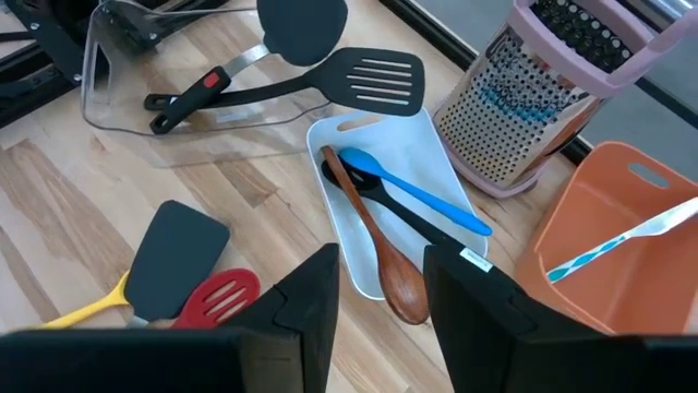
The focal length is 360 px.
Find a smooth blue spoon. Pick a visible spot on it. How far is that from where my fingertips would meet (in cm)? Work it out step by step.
Where the fingertips would meet: pixel (383, 258), depth ≈ 10.9 cm
Smooth blue spoon: pixel (354, 156), depth ≈ 42.3 cm
Forward = object depth − fingertip depth = 42.3 − 10.9 = 31.4 cm
Right of the fingertips ≈ -0.4 cm
Down from the fingertips ≈ -6.8 cm
Distance = √(forward² + right² + down²) = √(31.4² + (-0.4)² + (-6.8)²) = 32.1 cm
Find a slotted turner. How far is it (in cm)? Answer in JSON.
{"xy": [369, 80], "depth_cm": 36.1}
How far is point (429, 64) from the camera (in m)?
0.52
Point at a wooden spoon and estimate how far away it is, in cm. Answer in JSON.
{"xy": [398, 273], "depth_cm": 32.1}
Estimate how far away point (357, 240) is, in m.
0.41
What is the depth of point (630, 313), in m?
0.39
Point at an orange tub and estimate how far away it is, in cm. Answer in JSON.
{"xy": [628, 294], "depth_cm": 40.8}
